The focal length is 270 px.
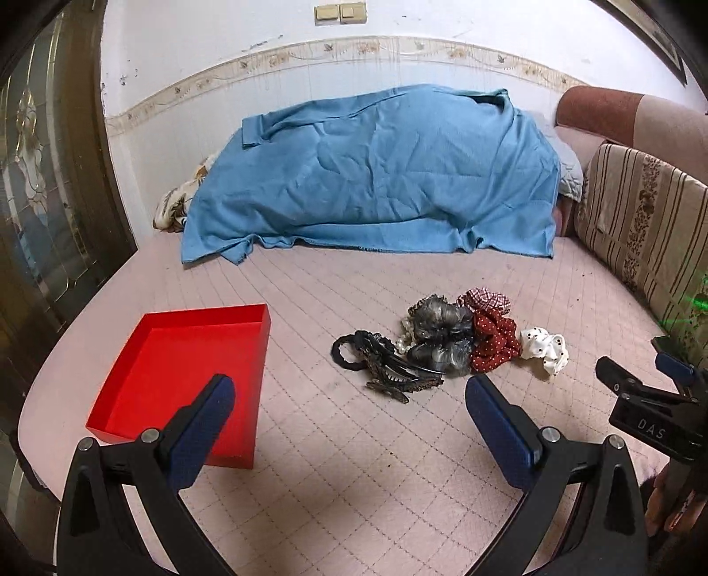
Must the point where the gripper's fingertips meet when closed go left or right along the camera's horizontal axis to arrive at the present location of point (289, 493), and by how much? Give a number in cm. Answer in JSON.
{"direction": "left", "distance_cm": 5.8}

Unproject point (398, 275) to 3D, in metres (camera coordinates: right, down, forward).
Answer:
(0.086, -0.041, 0.496)

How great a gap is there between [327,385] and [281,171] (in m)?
0.54

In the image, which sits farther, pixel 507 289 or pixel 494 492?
pixel 507 289

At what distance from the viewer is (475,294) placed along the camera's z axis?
33.0 centimetres

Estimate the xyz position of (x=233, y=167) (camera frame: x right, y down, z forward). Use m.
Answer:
(-0.341, -0.379, 0.675)

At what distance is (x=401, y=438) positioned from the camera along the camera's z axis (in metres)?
0.25

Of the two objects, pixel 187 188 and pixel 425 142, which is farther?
pixel 187 188

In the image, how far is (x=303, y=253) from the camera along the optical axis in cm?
58.7

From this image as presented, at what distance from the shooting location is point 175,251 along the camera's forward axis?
63.0cm

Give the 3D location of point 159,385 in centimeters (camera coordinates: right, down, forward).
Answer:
(-26.6, 12.1, 29.5)

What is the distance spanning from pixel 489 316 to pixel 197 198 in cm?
74.2

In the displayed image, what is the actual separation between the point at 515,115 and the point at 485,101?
138mm

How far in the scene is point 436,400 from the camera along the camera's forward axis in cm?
28.7

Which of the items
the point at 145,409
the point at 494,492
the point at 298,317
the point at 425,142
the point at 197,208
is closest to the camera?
the point at 494,492

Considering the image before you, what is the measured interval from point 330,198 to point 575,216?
71.8 centimetres

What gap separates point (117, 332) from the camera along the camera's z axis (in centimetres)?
38.8

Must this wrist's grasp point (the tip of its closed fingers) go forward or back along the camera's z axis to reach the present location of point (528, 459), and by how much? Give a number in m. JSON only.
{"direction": "back", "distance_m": 0.075}

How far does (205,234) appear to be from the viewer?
2.030 ft

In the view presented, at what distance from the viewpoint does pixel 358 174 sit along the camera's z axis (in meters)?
0.55

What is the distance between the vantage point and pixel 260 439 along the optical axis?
0.25 meters

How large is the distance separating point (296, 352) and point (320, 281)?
0.565 feet

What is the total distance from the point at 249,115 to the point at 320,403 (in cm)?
93.9

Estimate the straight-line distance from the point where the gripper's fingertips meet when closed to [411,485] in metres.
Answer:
0.17

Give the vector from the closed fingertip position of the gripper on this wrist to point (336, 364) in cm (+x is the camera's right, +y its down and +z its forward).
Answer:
(-1.8, 5.0, 20.9)

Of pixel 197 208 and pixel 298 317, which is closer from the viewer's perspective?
pixel 298 317

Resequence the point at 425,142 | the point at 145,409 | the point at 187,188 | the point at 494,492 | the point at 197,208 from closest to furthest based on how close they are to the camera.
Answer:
1. the point at 494,492
2. the point at 145,409
3. the point at 425,142
4. the point at 197,208
5. the point at 187,188
